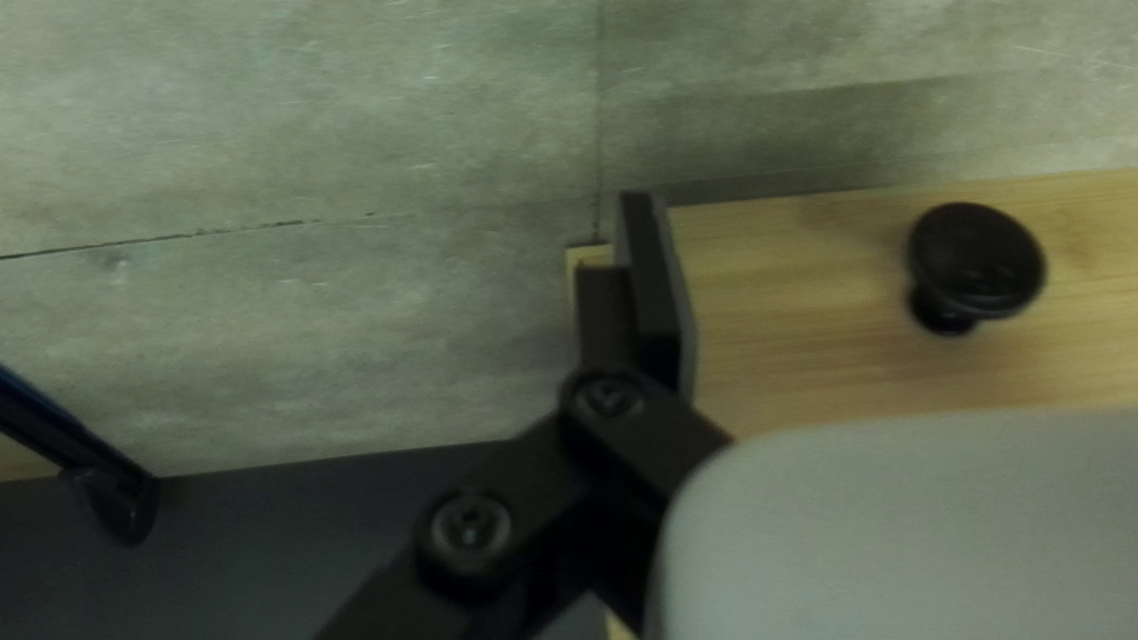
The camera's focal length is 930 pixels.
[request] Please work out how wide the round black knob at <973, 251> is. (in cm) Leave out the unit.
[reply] 3.0
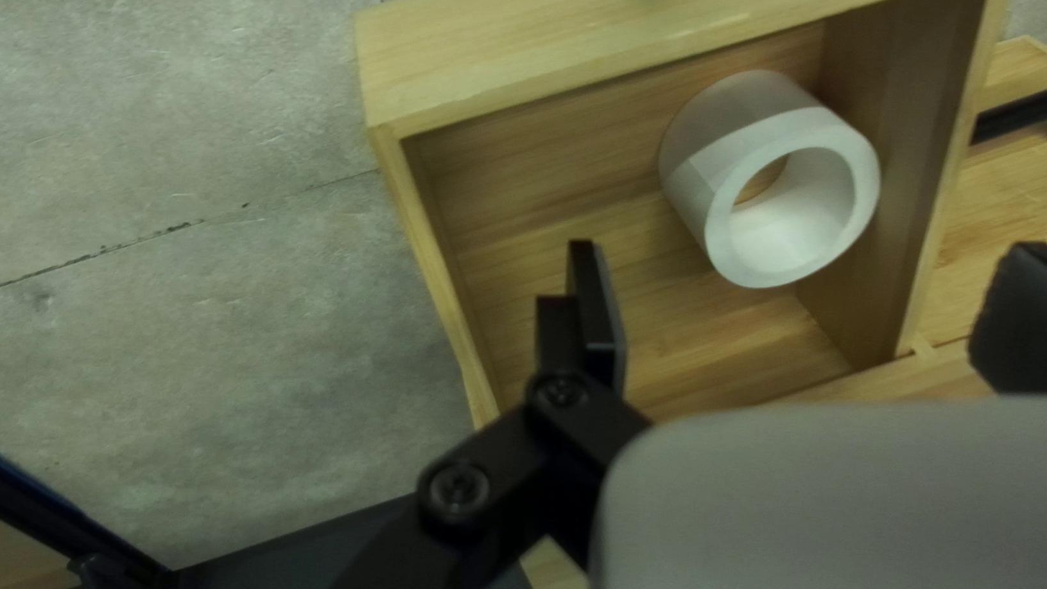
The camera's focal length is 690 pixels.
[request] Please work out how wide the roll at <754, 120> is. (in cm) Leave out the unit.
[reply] 5.7
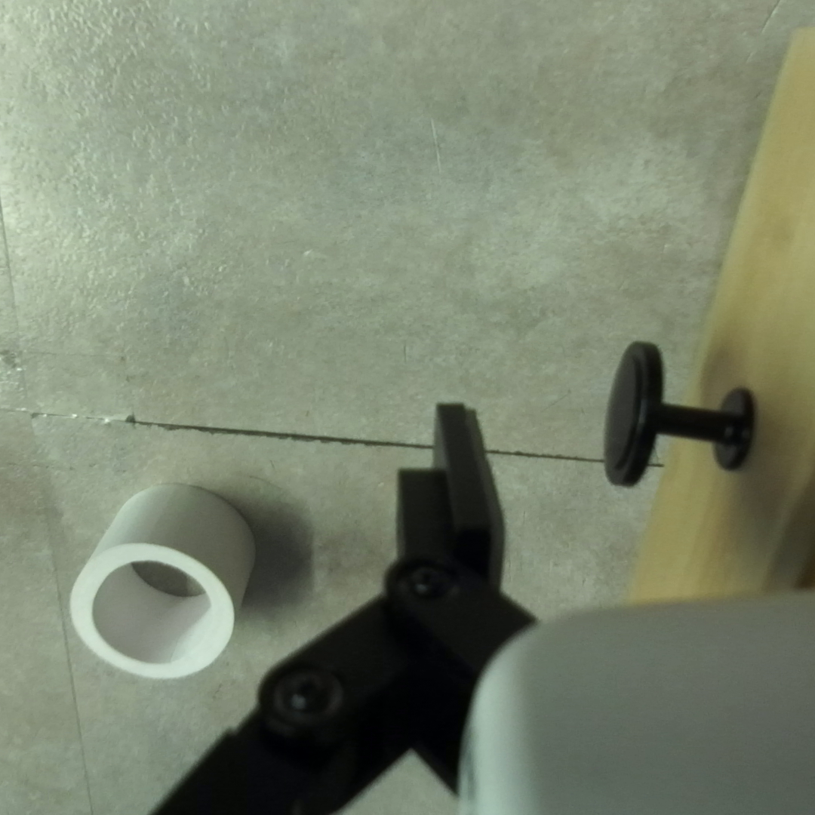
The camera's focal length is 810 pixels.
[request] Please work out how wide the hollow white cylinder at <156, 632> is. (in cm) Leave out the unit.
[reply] 5.8
